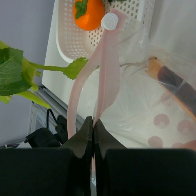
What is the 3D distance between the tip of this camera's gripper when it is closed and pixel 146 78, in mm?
226

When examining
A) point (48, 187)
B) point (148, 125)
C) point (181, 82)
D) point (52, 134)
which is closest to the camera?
point (48, 187)

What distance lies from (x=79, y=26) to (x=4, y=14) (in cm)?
28.7

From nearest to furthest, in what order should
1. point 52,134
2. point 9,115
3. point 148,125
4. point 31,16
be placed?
point 148,125
point 52,134
point 31,16
point 9,115

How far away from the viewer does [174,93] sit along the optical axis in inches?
12.28

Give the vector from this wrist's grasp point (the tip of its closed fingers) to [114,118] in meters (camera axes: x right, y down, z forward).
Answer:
(0.044, 0.028, 0.237)

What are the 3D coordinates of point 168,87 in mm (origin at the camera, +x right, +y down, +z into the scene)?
(139, -21, 317)

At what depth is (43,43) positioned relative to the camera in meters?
0.630

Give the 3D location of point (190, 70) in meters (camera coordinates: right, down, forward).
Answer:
(0.169, -0.050, 0.294)

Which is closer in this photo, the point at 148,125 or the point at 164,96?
the point at 164,96

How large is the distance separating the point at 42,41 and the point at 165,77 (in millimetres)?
500

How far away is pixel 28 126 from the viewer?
0.779 metres

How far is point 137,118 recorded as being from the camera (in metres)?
0.361

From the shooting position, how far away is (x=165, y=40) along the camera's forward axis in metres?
0.315

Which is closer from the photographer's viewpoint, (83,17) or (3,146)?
(83,17)

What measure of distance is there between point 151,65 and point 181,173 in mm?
325

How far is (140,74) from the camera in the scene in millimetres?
342

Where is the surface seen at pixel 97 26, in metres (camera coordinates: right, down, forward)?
(-0.001, -0.175, 0.394)

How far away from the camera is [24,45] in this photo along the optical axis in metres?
0.588

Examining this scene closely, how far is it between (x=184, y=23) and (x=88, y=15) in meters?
0.199

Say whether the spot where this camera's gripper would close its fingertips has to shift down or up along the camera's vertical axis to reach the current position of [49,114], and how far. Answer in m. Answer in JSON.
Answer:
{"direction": "down", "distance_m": 0.043}

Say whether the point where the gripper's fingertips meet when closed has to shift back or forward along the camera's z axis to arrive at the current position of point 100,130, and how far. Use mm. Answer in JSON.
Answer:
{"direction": "back", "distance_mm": 40}

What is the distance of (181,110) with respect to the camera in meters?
0.305

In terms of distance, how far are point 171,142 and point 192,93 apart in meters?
0.103

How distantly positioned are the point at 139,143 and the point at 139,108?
0.080 metres

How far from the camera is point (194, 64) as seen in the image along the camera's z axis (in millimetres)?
287

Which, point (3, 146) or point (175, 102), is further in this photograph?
point (3, 146)
